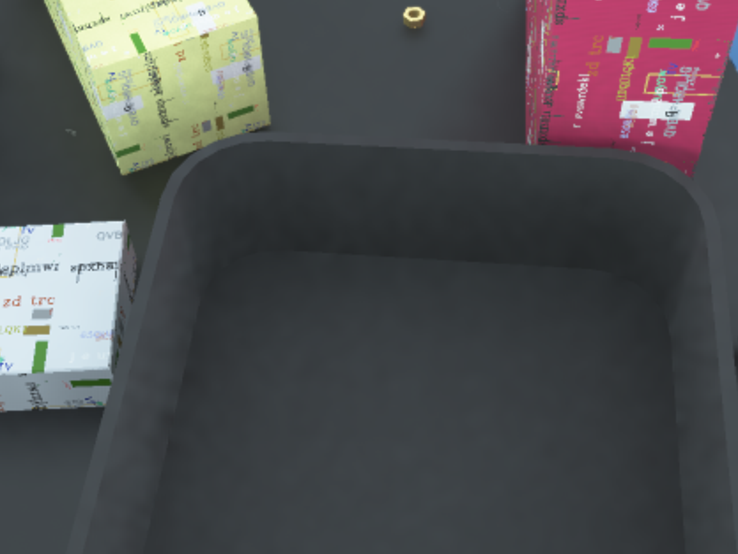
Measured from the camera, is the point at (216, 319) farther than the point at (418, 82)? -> Nope
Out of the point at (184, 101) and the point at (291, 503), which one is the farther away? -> The point at (184, 101)
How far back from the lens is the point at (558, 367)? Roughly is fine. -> Approx. 18 in
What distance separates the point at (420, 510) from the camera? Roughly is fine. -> Approx. 17 in
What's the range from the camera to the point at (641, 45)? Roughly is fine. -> Approx. 16 in
